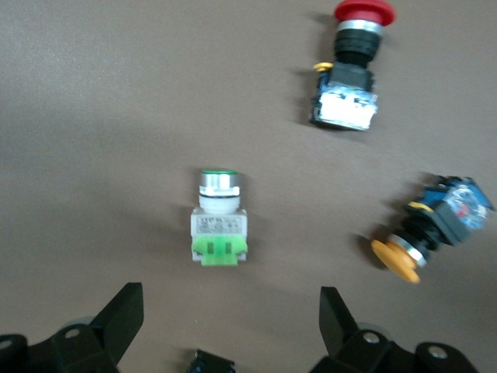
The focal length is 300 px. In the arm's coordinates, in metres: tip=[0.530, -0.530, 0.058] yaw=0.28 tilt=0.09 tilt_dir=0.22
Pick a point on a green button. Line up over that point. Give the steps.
Green button: at (217, 219)
Spot straight below the gripper: (230, 263)
Offset right in the image ≈ -0.008 m
Offset up in the image ≈ 0.040 m
Image right, in the arm's axes = (cos(yaw), sin(yaw)) = (cos(0.28), sin(0.28)) = (0.961, 0.276)
Image up, in the arm's axes = (-sin(yaw), cos(yaw)) = (-0.276, 0.961)
Move = offset right × image right + offset up × image up = -0.008 × (0.961, 0.276) + 0.040 × (-0.276, 0.961) = (-0.019, 0.036) m
New position = tip + move = (0.530, -0.530) + (-0.019, 0.036) = (0.511, -0.494) m
Length of the move = √((-0.019)² + 0.036²) = 0.041 m
Lined up already (within 0.02 m)? 0.041 ≥ 0.02, so no
